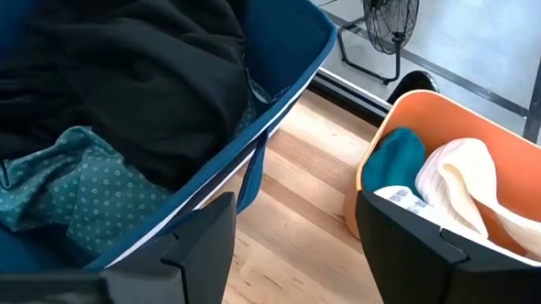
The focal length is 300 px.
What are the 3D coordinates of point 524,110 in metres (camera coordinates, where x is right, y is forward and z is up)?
(1.374, 1.584, 0.226)

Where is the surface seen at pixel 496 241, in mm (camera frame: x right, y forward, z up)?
(199, 258, -79)

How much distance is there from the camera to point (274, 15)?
10.19 inches

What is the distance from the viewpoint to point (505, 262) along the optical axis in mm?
58

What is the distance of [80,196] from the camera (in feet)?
0.680

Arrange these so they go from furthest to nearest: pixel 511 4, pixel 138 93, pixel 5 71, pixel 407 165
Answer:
pixel 511 4 → pixel 407 165 → pixel 5 71 → pixel 138 93

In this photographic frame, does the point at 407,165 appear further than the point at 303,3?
Yes

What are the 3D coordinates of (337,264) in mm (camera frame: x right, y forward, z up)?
(61, 267, -101)

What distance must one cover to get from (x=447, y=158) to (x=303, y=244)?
147mm

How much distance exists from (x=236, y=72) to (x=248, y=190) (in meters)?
0.087

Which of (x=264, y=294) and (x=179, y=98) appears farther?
(x=264, y=294)

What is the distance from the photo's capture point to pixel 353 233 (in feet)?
0.912

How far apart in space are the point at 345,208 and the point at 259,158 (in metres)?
0.117

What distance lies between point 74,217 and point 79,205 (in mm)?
11

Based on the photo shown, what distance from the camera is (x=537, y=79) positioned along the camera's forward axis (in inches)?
67.71

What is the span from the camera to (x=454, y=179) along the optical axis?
0.249 meters

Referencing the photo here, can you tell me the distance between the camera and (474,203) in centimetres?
24.5

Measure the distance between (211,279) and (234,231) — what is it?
25 millimetres

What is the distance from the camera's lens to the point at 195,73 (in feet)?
0.630

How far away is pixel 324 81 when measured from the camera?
344 millimetres

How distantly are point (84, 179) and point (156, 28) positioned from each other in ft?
0.412

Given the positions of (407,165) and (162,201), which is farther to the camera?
(407,165)

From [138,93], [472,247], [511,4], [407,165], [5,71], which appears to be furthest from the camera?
[511,4]
